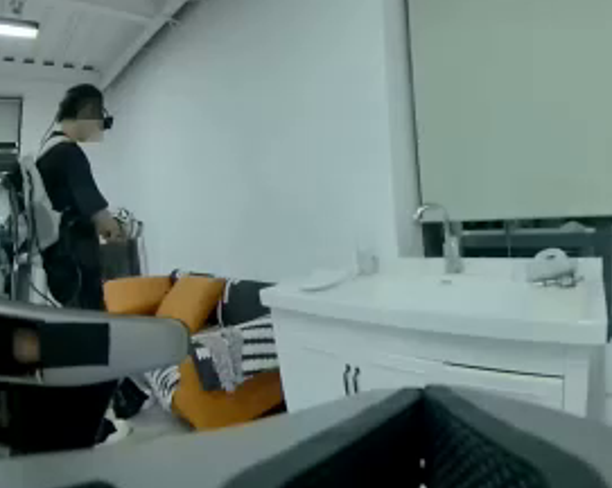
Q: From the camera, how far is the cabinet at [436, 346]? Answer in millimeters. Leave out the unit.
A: 773
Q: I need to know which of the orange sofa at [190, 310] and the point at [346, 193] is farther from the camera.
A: orange sofa at [190, 310]
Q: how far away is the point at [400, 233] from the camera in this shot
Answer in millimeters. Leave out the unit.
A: 1364
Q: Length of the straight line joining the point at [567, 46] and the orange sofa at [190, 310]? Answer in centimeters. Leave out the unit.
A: 239
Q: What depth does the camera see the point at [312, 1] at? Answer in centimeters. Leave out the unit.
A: 149
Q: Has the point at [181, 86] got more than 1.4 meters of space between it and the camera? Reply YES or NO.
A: YES
